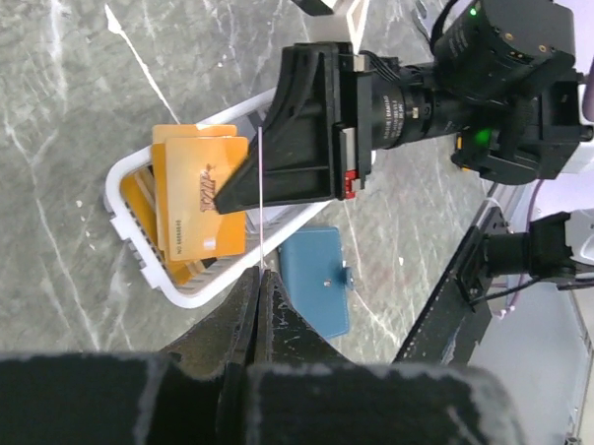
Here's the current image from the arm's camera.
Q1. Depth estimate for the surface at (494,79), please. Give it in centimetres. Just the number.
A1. 26.7

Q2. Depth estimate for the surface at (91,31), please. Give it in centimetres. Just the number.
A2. 29.4

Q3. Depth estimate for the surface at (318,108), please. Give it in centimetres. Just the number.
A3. 27.7

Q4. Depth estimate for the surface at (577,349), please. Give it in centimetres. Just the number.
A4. 95.9

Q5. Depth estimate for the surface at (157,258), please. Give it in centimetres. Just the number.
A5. 26.6

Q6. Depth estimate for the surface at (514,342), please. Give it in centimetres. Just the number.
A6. 72.0

